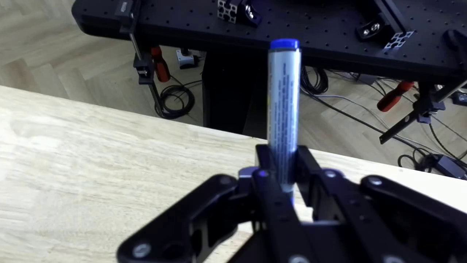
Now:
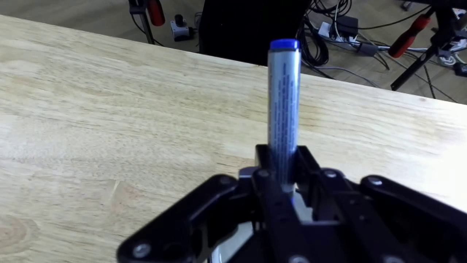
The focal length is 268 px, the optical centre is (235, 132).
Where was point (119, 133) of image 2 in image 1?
[127, 207]
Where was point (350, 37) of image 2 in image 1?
hidden
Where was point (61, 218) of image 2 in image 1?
out of view
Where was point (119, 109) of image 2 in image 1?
[128, 182]
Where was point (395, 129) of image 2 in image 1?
hidden
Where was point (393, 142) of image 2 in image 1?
hidden
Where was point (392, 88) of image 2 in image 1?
[381, 141]
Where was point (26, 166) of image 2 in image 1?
[47, 239]
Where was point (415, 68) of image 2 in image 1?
[399, 127]
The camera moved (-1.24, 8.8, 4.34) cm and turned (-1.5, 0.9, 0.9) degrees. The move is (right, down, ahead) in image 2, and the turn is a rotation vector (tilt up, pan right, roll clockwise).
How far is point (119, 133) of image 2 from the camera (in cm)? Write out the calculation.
In image 1: (127, 207)
Lens distortion: small
Without the rotation = (127, 207) rotated by (1.5, -0.9, -0.9) degrees = (124, 202)
Shift in y = 202 − 133 = 69 px
Pixels from centre = 202 − 132 = 70 px
Depth = (focal length × move down − pixels from centre × move ahead) ÷ shift = (268 × 8.8 − 70 × 4.34) ÷ 69 = (2358.4 − 303.8) ÷ 69 = 2054.6 ÷ 69 = 29.8 cm
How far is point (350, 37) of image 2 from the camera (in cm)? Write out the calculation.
In image 1: hidden, so can't triangulate
Estimated depth ≈ 131.7 cm
